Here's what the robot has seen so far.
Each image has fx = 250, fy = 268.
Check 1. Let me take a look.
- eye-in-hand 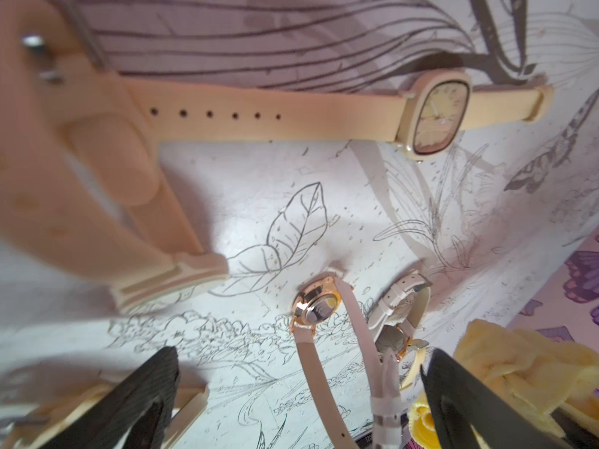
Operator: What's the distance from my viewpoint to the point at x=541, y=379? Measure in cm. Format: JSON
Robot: {"estimate_cm": 14.7}
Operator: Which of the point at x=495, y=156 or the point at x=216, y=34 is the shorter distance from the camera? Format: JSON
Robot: {"estimate": "point at x=216, y=34"}
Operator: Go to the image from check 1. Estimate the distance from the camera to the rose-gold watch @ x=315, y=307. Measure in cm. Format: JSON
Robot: {"estimate_cm": 13.7}
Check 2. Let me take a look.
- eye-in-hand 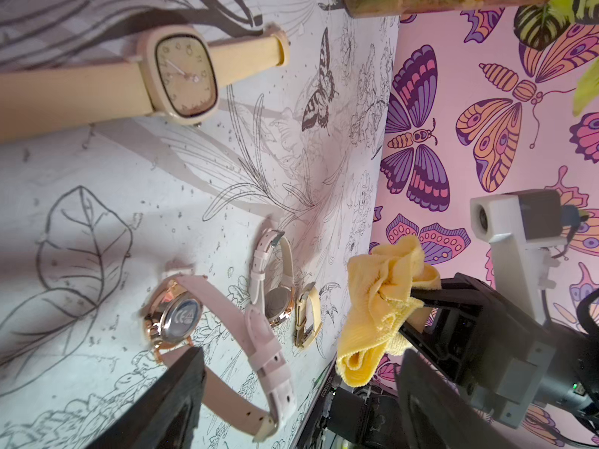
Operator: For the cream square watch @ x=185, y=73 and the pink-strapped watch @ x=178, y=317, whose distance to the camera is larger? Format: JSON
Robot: {"estimate": "pink-strapped watch"}
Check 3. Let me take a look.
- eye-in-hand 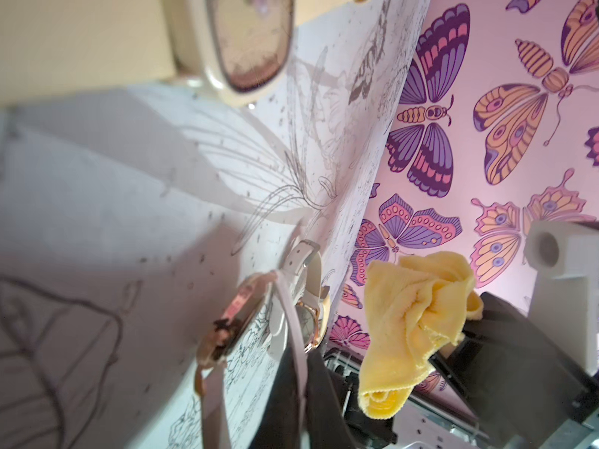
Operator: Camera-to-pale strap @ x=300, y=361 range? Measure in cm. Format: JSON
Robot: {"estimate_cm": 8.0}
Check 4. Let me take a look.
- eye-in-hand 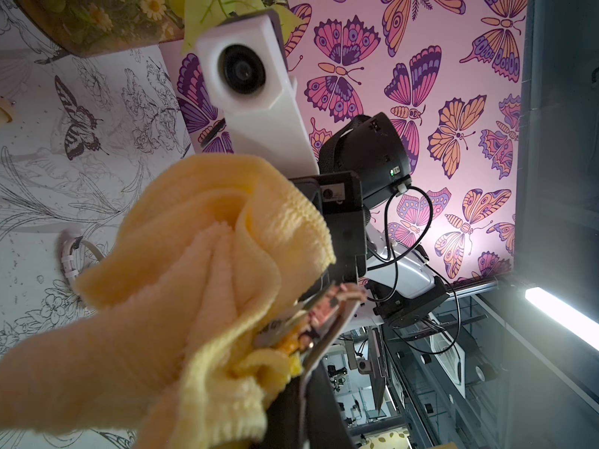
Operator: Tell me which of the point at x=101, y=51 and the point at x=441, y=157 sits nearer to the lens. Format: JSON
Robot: {"estimate": "point at x=101, y=51"}
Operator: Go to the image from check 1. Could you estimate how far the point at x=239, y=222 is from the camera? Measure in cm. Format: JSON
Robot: {"estimate_cm": 9.7}
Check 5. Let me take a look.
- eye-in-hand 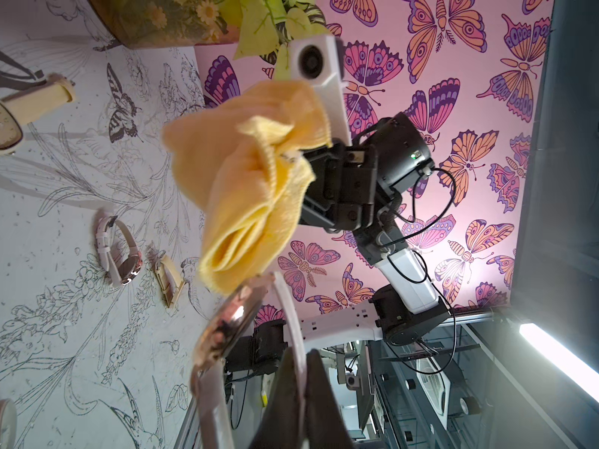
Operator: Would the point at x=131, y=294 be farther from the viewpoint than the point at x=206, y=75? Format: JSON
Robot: {"estimate": false}
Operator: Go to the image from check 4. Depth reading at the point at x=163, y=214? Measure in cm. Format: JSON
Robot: {"estimate_cm": 7.8}
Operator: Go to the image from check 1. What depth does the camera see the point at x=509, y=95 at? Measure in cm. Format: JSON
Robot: {"estimate_cm": 12.3}
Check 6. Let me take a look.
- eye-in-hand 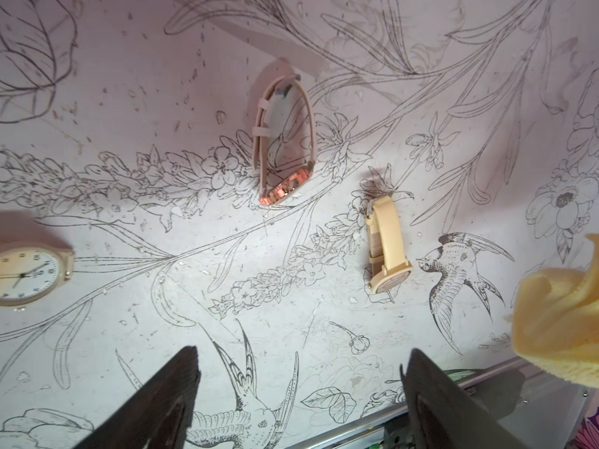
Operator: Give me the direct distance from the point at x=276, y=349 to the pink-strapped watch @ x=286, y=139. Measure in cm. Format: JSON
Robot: {"estimate_cm": 15.5}
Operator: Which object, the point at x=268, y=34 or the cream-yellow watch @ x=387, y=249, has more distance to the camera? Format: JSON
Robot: {"estimate": "cream-yellow watch @ x=387, y=249"}
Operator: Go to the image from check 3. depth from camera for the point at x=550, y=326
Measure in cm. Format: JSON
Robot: {"estimate_cm": 17.9}
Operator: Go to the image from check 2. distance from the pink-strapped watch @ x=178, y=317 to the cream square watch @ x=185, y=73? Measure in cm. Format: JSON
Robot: {"estimate_cm": 10.5}
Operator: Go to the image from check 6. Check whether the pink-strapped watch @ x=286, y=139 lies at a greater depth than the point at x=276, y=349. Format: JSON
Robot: {"estimate": false}
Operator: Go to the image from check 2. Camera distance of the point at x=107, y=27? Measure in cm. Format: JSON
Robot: {"estimate_cm": 8.4}
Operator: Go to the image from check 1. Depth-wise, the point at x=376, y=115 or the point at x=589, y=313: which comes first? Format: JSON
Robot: {"estimate": "point at x=376, y=115"}
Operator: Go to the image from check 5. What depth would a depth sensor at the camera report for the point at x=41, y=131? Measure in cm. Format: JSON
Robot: {"estimate_cm": 20.9}
